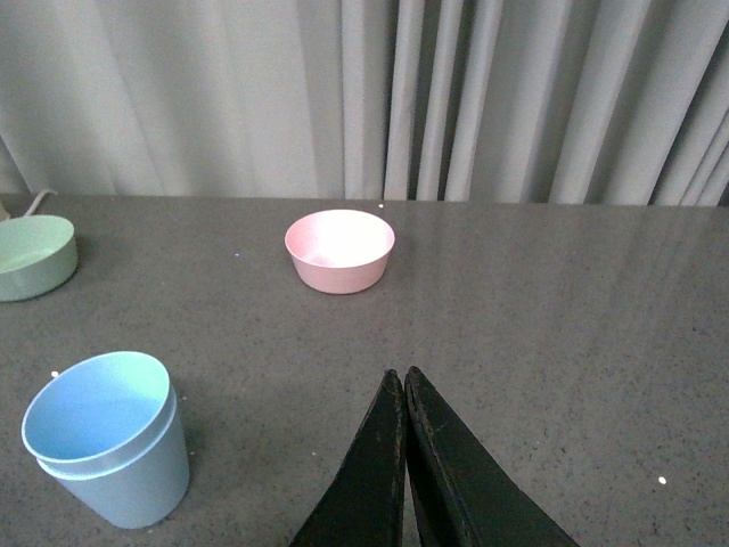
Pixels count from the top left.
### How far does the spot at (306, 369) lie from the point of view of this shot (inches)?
about 15.7 in

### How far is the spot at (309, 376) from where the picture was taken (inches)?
about 15.4 in

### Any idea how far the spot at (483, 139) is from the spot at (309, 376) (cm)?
about 41.6 cm

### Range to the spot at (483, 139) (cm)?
about 62.1 cm

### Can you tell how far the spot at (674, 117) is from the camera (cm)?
about 56.6 cm

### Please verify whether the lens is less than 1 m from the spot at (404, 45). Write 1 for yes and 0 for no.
1

